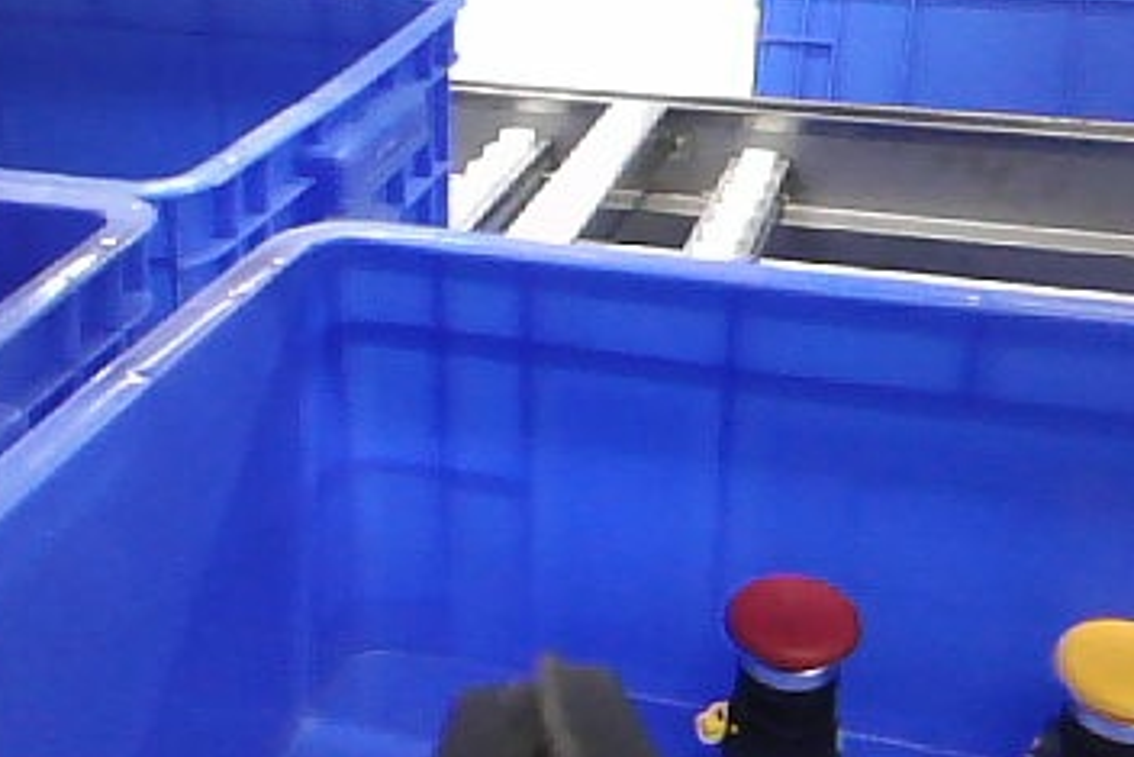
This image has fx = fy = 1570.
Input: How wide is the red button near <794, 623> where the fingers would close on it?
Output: 37 mm
